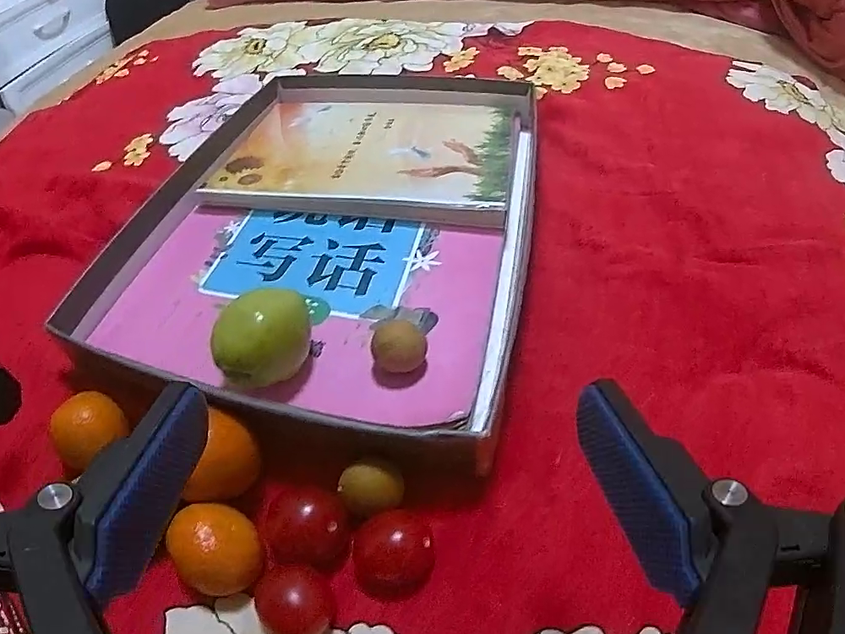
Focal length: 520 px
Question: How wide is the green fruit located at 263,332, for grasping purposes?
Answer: 1.7 inches

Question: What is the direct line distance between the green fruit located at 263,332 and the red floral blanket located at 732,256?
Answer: 9.8 inches

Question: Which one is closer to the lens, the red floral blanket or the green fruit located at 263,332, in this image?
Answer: The green fruit

